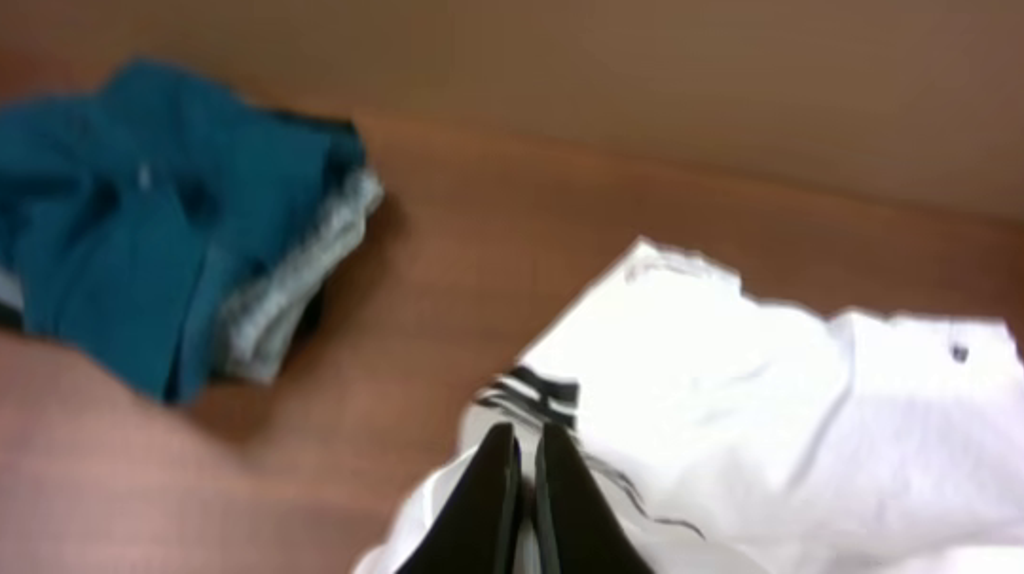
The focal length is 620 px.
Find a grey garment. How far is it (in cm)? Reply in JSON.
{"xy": [264, 305], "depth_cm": 41.5}
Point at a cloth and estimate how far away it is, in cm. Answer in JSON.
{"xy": [808, 444], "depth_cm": 51.4}
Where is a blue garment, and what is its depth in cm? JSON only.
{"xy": [139, 192], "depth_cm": 40.0}
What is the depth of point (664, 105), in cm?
61.1
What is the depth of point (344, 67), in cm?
59.6
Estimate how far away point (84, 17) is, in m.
0.566
